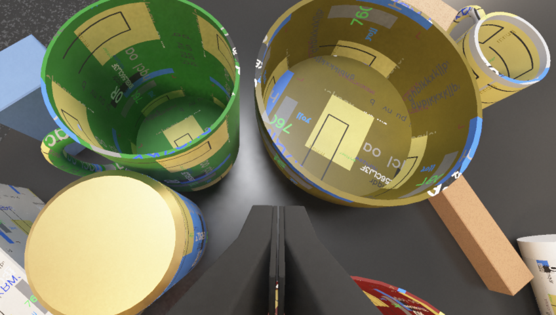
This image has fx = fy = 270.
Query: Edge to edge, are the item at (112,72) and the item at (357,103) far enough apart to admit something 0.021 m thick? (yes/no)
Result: no
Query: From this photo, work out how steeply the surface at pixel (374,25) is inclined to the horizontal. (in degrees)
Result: 85
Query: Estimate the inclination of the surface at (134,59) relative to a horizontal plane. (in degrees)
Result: 90
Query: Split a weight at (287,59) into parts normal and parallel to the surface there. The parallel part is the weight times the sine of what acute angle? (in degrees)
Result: 76
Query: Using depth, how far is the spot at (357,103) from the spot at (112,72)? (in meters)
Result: 0.227
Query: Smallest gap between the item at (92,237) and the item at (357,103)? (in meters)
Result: 0.072
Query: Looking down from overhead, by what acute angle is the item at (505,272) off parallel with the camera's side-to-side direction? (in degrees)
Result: 60
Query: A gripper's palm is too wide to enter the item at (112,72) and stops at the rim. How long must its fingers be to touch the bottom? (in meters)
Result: 0.121
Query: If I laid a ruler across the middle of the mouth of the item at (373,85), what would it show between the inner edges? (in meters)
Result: 0.180
